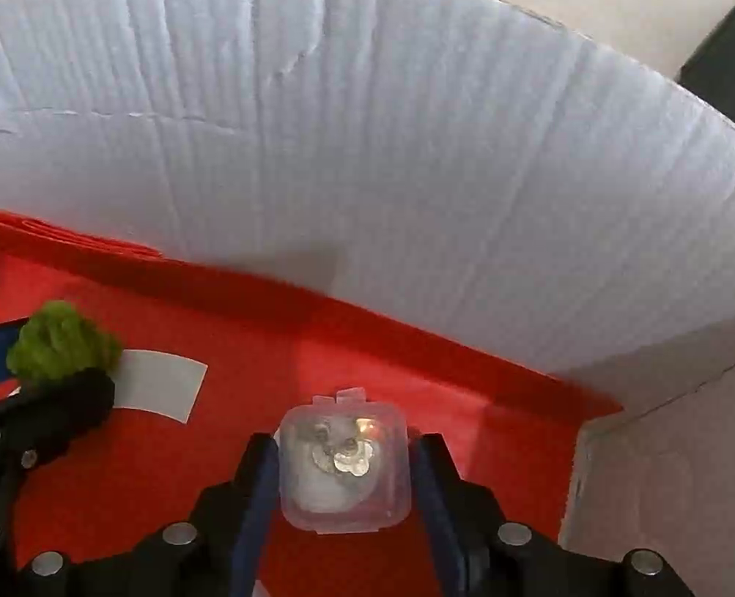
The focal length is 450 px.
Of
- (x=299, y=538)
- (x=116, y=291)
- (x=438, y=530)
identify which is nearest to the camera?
(x=438, y=530)

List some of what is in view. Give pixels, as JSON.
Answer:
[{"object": "white back wall", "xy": [346, 121]}]

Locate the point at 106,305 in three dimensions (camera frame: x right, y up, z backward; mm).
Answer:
(-94, -1, -145)

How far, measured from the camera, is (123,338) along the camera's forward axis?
0.468ft

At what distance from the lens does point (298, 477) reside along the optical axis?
4.44 inches

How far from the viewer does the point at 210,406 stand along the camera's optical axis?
13.8 centimetres

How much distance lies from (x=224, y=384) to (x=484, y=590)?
0.347 feet

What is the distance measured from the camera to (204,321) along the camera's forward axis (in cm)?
14.9

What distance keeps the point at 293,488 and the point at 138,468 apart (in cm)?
5.8

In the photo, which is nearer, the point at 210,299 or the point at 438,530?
the point at 438,530

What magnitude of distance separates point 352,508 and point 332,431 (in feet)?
0.07

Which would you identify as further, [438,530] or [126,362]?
[126,362]

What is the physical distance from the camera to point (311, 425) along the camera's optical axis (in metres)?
0.12

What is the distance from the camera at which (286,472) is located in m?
0.11

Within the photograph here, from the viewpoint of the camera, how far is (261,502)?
8.7 centimetres

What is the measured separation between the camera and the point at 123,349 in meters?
0.14

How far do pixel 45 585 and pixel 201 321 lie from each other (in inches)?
4.27

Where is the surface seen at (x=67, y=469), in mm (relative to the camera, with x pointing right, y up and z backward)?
(-103, -57, -122)
